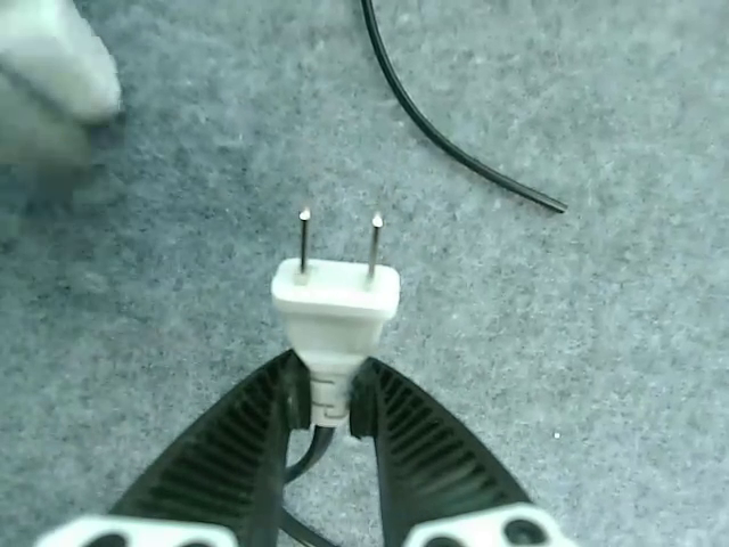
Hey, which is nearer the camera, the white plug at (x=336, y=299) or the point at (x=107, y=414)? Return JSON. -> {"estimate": "white plug at (x=336, y=299)"}
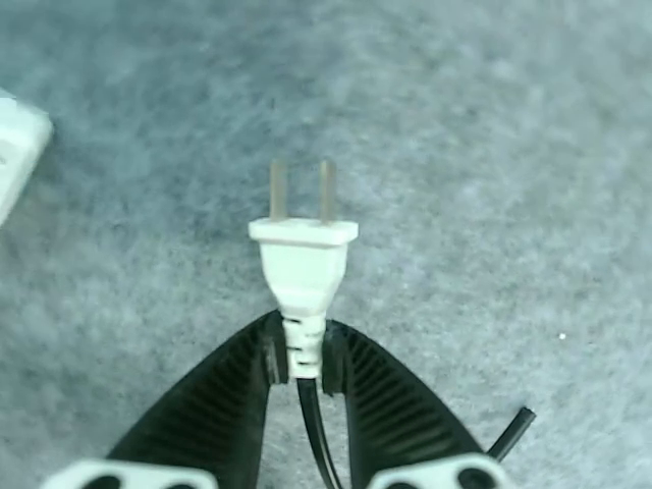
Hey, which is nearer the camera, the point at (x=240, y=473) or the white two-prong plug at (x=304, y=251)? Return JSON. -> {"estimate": "point at (x=240, y=473)"}
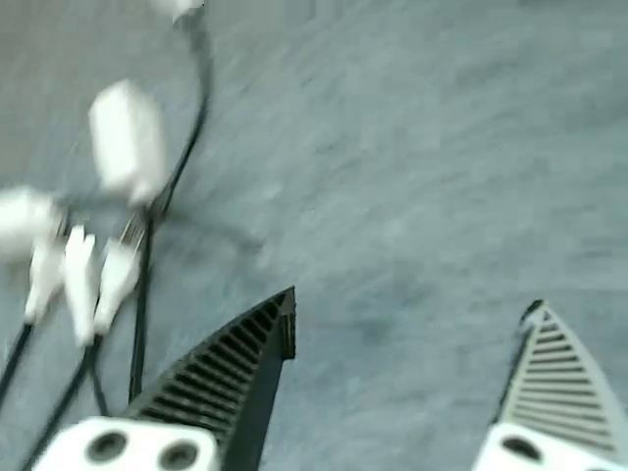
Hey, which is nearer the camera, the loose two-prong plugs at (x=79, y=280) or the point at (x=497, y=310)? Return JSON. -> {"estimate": "point at (x=497, y=310)"}
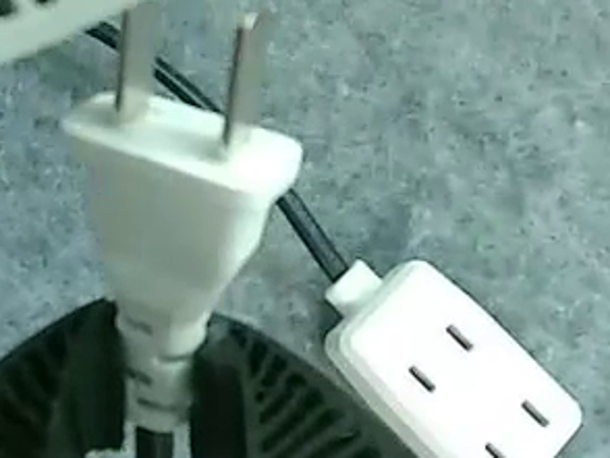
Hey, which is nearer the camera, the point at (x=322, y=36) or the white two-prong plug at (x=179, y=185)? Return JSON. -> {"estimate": "white two-prong plug at (x=179, y=185)"}
